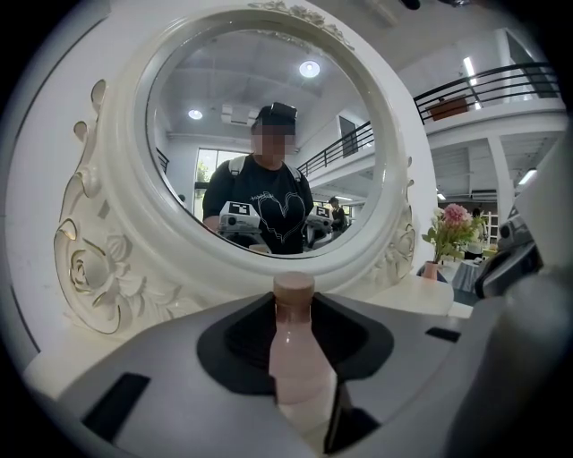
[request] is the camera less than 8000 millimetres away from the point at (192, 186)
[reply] Yes.
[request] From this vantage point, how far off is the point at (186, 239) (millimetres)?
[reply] 96 millimetres.
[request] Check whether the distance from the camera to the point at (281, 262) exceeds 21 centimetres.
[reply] No.
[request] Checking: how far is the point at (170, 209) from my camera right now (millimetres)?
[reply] 96 millimetres.
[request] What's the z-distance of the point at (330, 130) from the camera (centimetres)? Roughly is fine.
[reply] 432 centimetres.
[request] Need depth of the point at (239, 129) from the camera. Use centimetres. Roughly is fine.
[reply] 479 centimetres.
